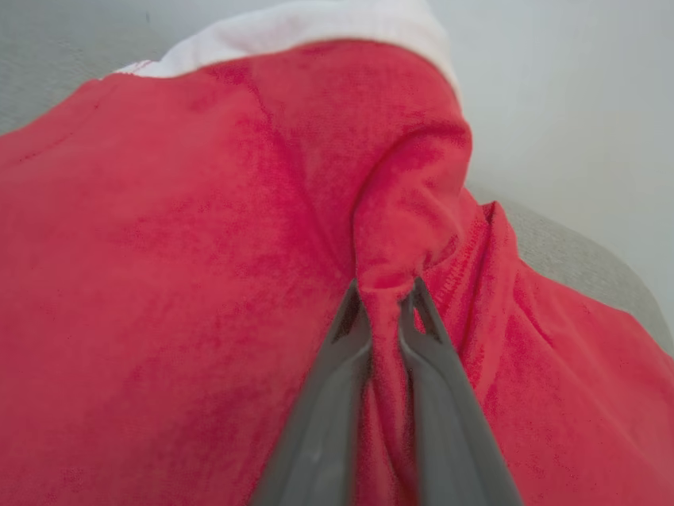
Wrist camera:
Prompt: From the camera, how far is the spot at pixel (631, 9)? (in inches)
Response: approx. 10.4 inches

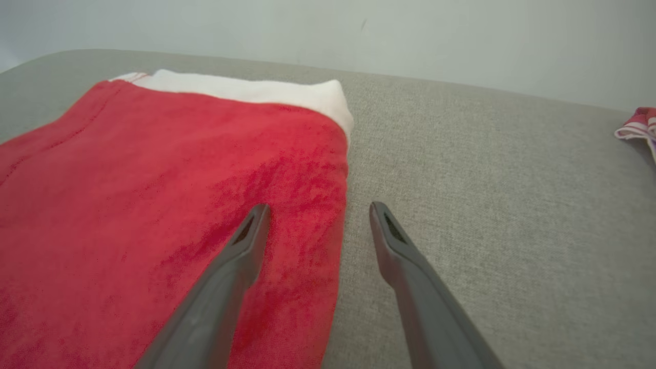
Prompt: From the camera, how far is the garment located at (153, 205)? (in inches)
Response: approx. 4.1 inches

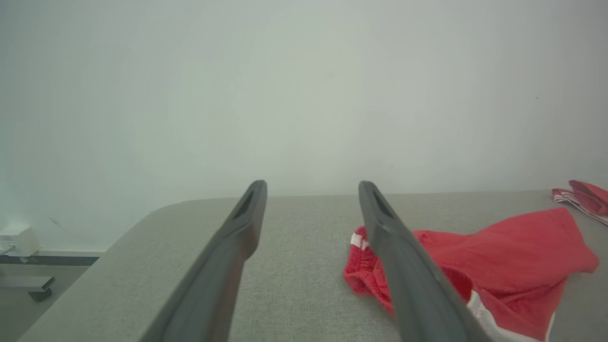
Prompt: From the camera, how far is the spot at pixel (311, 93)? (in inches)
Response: approx. 22.7 inches

